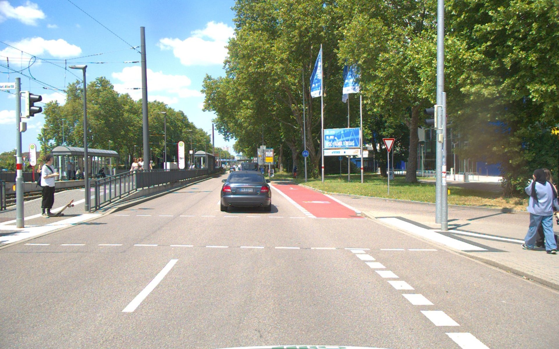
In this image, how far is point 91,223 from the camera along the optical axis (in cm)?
1289

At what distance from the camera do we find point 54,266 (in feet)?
23.2

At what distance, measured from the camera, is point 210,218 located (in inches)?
562

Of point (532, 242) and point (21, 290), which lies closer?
point (21, 290)

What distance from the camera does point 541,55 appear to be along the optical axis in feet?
62.9

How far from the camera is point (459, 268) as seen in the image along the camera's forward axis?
7.43 meters

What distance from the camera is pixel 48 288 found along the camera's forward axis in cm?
583

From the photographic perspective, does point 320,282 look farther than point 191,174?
No

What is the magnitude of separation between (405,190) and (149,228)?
1796 cm

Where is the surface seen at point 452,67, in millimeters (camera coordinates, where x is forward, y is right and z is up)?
(21221, 7610, 4494)

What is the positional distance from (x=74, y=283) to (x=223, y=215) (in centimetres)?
927

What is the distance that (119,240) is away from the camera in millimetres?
9770

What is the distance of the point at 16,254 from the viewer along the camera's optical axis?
26.8 ft

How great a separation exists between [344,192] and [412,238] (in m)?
16.7

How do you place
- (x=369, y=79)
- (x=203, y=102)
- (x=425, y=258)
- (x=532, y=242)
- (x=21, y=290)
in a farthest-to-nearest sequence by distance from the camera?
(x=203, y=102) > (x=369, y=79) > (x=532, y=242) > (x=425, y=258) > (x=21, y=290)

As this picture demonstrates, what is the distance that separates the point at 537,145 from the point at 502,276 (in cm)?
1681

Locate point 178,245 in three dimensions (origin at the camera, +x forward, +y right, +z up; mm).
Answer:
(9246, -2078, -1378)

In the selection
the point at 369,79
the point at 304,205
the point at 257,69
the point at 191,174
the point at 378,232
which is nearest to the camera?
the point at 378,232

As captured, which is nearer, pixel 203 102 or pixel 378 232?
pixel 378 232

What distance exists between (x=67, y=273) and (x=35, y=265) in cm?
86

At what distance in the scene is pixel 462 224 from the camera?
44.2ft

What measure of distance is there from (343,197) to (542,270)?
1806 cm

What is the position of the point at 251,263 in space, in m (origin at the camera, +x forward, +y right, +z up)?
(7.60, -0.52, -1.41)
